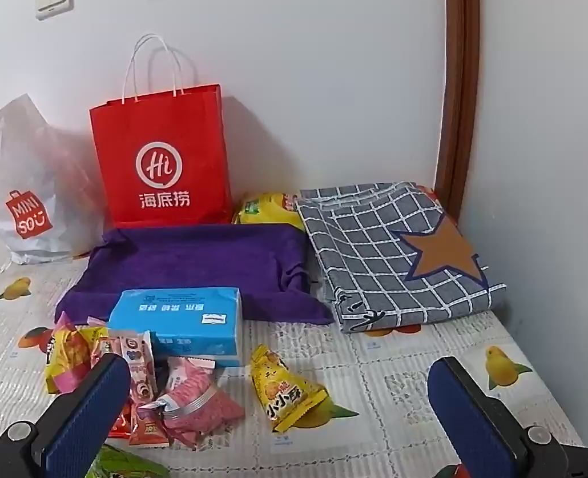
[request] Give a pixel on a yellow packet, and its distance along the optical axis in metres.
[reply] <287, 391>, 0.313 m
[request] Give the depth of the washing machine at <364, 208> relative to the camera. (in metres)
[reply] can't see any washing machine
[request] What depth does the camera see the point at <401, 296> at (metres)?
[reply] 0.449
